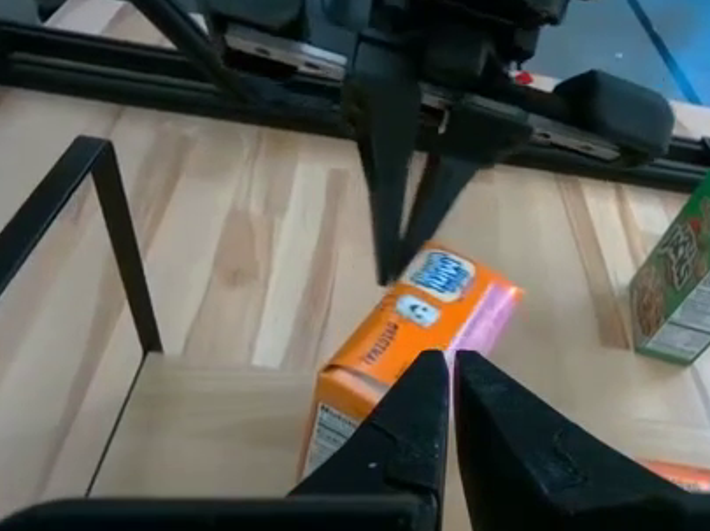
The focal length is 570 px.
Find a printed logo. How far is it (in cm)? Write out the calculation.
Pixel: (442, 272)
Edge pixels: (415, 261), (466, 287)
Span in pixels = √((466 - 415)² + (287 - 261)²) = 57 px
Physical span ≈ 2.1 cm
Distance = focal length × physical span / span in pixels = 570 × 2.1 / 57 = 21.0 cm
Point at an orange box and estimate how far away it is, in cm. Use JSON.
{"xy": [442, 311], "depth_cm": 18.9}
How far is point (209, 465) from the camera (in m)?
0.264
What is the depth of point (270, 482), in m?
0.265
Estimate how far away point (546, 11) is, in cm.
18.6
